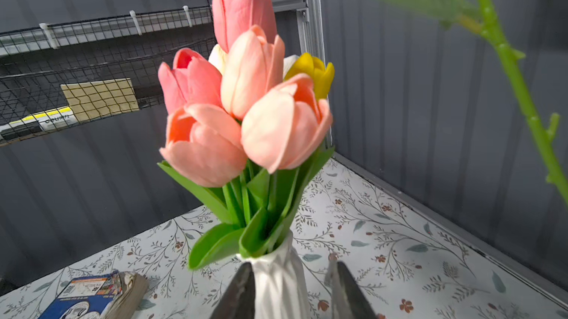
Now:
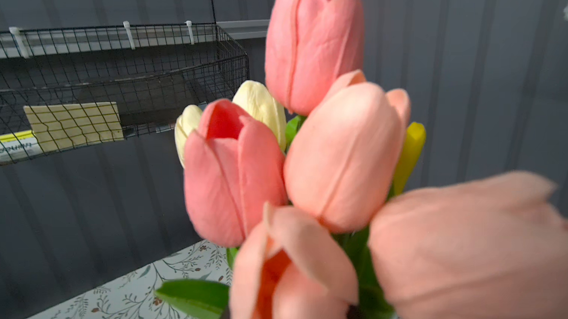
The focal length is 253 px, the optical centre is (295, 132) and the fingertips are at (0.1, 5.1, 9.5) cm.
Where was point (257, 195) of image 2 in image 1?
[200, 99]
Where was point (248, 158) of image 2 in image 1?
[193, 78]
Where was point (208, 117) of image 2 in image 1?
[176, 59]
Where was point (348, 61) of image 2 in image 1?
[258, 20]
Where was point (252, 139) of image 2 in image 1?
[195, 68]
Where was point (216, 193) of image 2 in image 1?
[176, 98]
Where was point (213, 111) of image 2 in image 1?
[179, 55]
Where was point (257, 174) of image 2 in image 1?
[199, 88]
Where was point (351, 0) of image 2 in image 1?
out of view
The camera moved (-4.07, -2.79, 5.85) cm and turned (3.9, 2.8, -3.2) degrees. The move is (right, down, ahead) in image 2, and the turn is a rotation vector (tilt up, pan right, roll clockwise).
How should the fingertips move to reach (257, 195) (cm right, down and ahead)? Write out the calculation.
Match in image 1: (200, 99)
Lens distortion: small, but non-square pixels can throw off triangulation
Depth ≈ 7.8 cm
Right of the camera = (x - centre x) · depth / focal length = (257 - 295) · 7.8 / 253 = -1.2 cm
Down from the camera = (y - centre y) · depth / focal length = (195 - 132) · 7.8 / 253 = 1.9 cm
From the fingertips = (right, down, depth) - fingertips = (-1.2, 1.9, 7.8) - (0.1, 5.1, 9.5) = (-1.3, -3.2, -1.7) cm
Between the fingers? no
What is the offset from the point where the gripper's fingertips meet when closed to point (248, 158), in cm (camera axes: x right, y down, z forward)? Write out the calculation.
Match in image 1: (193, 78)
Lens distortion: small, but non-square pixels can throw off triangulation
Depth ≈ 7.5 cm
Right of the camera = (x - centre x) · depth / focal length = (248 - 295) · 7.5 / 253 = -1.4 cm
Down from the camera = (y - centre y) · depth / focal length = (158 - 132) · 7.5 / 253 = 0.8 cm
From the fingertips = (right, down, depth) - fingertips = (-1.4, 0.8, 7.5) - (0.1, 5.1, 9.5) = (-1.5, -4.3, -2.0) cm
Between the fingers? no
